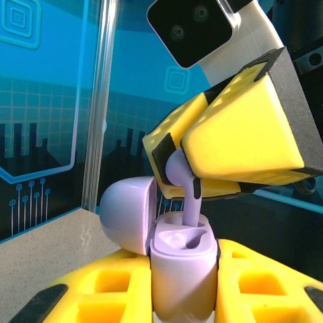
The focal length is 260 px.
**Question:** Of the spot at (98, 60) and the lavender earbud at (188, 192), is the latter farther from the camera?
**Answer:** Nope.

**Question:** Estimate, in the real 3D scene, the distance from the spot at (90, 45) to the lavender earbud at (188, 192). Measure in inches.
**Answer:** 33 in.

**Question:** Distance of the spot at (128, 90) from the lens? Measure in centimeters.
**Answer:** 84 cm.

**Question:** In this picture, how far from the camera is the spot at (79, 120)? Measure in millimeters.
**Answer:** 850 mm.

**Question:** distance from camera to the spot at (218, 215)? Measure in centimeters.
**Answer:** 78 cm.

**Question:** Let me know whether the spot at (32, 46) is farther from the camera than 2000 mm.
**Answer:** Nope.

